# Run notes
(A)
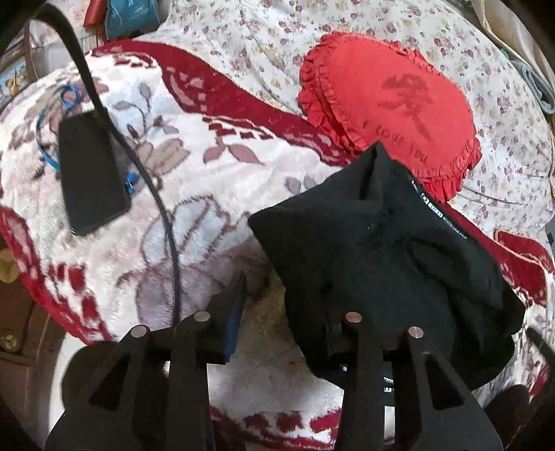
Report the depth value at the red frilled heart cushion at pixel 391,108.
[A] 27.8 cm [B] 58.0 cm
A
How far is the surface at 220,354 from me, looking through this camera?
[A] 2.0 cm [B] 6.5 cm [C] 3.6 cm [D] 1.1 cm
B
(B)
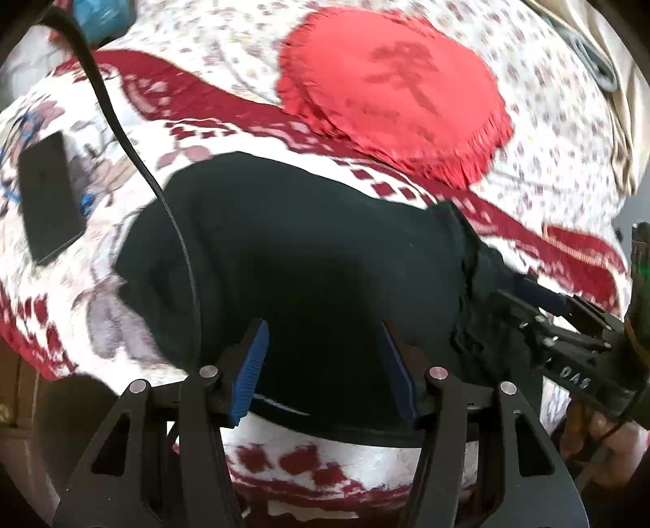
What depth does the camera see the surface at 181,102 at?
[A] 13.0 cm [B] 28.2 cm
B
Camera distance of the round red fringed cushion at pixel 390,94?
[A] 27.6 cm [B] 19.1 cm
A
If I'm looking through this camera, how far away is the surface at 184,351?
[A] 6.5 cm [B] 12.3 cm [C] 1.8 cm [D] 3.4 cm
B
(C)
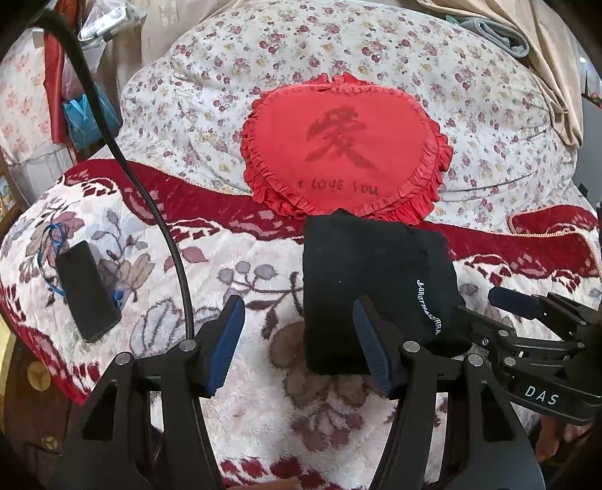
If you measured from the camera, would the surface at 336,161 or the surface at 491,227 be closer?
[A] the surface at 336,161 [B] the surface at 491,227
A
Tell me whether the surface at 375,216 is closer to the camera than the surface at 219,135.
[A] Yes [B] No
A
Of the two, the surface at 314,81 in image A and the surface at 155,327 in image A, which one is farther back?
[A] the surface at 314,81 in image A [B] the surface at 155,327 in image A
A
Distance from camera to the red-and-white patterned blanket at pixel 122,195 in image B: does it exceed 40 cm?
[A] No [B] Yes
A
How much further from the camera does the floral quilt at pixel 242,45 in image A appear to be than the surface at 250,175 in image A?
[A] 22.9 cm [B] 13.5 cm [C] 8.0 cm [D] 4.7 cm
B
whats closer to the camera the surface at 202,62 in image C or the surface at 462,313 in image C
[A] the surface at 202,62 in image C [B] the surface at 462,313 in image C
B
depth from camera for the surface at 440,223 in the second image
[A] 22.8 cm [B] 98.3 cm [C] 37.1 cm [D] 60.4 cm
A
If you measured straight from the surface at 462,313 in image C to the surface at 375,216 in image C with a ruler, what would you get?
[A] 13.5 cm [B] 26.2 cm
B
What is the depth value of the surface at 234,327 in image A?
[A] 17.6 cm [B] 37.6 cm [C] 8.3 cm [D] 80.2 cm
C
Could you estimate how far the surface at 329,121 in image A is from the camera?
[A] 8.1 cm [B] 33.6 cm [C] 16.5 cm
B
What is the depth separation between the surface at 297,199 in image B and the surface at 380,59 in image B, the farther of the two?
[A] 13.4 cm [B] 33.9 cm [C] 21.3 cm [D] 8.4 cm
D
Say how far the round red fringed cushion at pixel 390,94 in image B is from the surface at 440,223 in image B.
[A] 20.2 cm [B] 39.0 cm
A
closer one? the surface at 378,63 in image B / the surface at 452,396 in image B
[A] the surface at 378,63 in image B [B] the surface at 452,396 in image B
B
